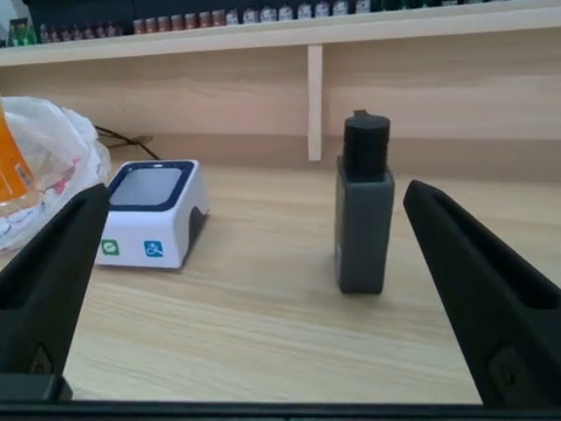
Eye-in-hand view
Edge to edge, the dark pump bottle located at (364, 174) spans four centimetres.
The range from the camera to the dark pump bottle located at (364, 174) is twenty-seven centimetres.
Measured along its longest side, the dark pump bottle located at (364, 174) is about fourteen centimetres.
